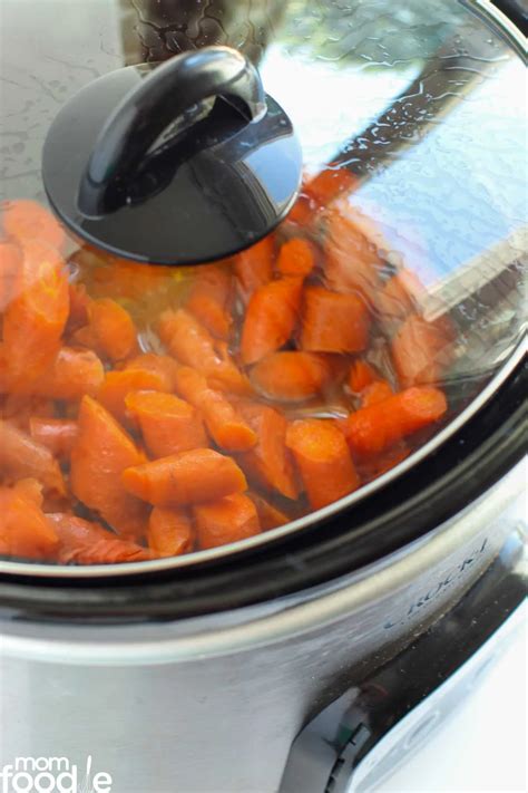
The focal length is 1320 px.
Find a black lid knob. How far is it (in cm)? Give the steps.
Position in the image: (174, 161)
Endpoints: (42, 174), (299, 145)
Size in pixels = sqrt((299 - 42)**2 + (174 - 145)**2) = 259 px
Real size ~ 7.9 cm
Distance from the camera = focal length * real size / size in pixels = 1320 * 7.9 / 259 = 40.3 cm
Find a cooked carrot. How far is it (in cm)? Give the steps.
Position in the image: (106, 470)
Endpoints: (85, 397), (125, 535)
Size in pixels = sqrt((125 - 85)**2 + (535 - 397)**2) = 144 px
Real size ~ 4.1 cm
Distance from the camera = focal length * real size / size in pixels = 1320 * 4.1 / 144 = 37.6 cm
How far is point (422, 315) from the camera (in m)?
0.421
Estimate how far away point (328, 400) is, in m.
0.404
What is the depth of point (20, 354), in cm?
39.1
